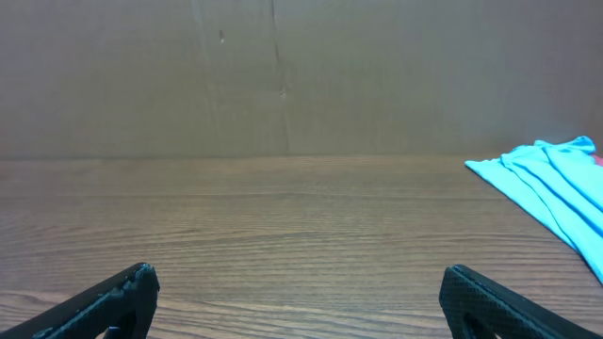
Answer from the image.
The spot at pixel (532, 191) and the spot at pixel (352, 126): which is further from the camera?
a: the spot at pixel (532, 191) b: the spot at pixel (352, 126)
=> b: the spot at pixel (352, 126)
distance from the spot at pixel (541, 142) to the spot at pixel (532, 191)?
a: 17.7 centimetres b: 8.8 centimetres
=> a: 17.7 centimetres
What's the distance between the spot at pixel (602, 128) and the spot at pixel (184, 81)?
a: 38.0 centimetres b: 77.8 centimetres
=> b: 77.8 centimetres
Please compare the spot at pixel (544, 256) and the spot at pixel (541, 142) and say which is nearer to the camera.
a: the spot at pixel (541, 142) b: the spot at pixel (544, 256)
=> b: the spot at pixel (544, 256)
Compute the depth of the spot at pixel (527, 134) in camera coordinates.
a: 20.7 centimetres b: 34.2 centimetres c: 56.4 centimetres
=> c: 56.4 centimetres
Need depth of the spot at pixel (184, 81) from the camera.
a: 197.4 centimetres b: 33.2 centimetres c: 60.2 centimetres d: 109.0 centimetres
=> c: 60.2 centimetres
